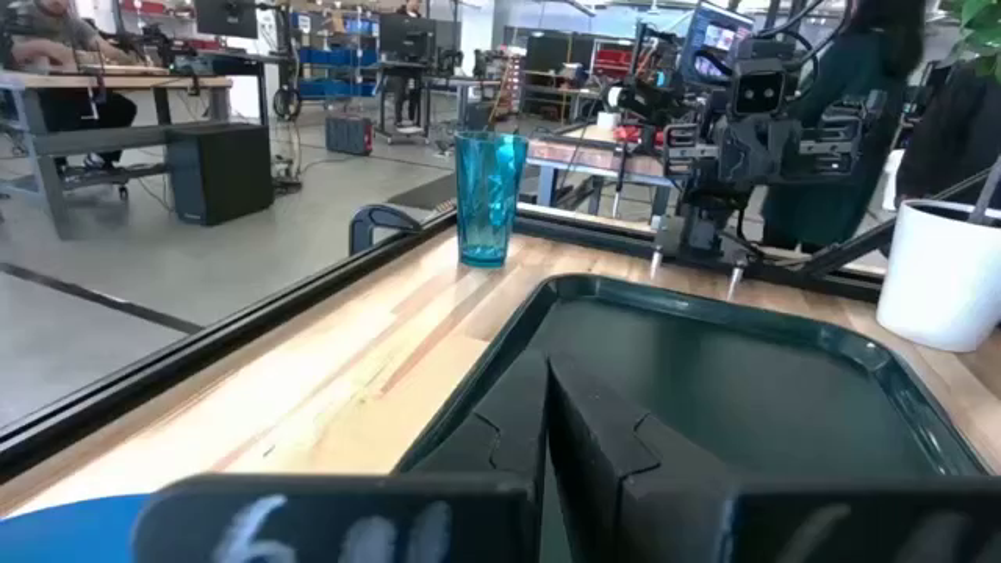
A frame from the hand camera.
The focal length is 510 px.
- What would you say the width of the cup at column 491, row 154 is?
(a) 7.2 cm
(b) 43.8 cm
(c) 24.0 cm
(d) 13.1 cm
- (a)
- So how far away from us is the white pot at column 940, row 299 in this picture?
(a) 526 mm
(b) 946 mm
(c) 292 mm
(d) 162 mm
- (a)
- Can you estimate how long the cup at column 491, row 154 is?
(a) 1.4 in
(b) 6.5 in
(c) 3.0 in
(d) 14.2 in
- (b)
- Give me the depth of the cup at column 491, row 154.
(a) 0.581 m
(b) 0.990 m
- (a)
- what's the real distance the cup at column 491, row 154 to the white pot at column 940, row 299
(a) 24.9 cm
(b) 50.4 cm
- (b)
